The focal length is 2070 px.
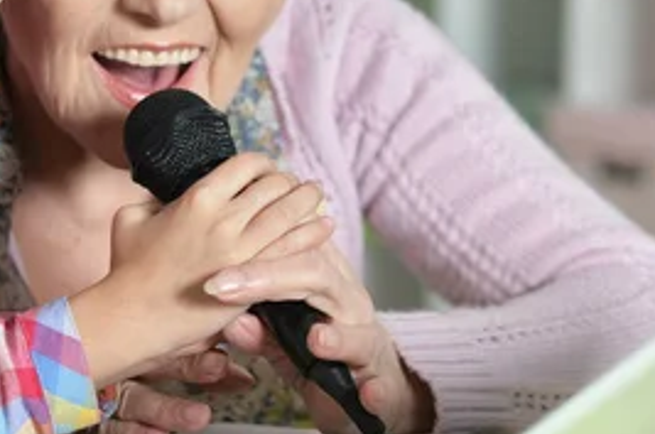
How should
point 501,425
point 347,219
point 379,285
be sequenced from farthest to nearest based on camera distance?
1. point 379,285
2. point 347,219
3. point 501,425

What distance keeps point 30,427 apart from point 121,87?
0.38 meters

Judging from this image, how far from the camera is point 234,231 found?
108 cm

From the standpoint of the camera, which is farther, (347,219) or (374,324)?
(347,219)

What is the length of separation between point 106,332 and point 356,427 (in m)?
0.20

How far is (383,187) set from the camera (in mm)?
1607

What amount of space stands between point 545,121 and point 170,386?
2.35 metres

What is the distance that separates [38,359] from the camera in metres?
1.08

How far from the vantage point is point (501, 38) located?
4.06m

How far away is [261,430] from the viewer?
4.28ft

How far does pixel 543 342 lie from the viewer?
1420 mm

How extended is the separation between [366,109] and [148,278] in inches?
21.6

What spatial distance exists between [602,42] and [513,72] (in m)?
0.44

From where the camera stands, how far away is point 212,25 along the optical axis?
1426 mm

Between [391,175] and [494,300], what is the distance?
0.13 m

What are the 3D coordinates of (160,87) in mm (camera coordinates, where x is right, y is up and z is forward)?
(-116, 91, 1441)

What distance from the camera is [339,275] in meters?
1.18

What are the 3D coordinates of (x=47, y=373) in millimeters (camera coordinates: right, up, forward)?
(-145, -82, 1078)

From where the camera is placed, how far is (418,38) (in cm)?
163

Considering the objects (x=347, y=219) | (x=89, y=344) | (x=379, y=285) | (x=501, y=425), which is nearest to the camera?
(x=89, y=344)

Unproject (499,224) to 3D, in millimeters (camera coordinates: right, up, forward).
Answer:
(127, -5, 1547)

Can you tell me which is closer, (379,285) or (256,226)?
(256,226)

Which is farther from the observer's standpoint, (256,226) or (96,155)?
(96,155)
